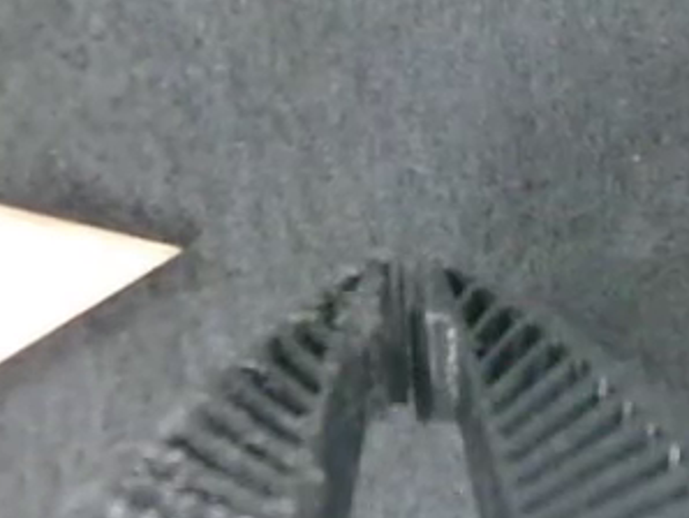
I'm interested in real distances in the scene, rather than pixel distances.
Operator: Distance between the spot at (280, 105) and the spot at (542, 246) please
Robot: About 0.041 m apart.
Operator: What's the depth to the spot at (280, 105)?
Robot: The camera is 0.146 m from the spot at (280, 105).
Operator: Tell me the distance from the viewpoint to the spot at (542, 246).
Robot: Somewhere near 0.143 m.
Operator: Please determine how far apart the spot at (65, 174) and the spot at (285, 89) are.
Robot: Looks like 0.033 m.
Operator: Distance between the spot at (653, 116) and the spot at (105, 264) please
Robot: Straight line: 0.076 m.
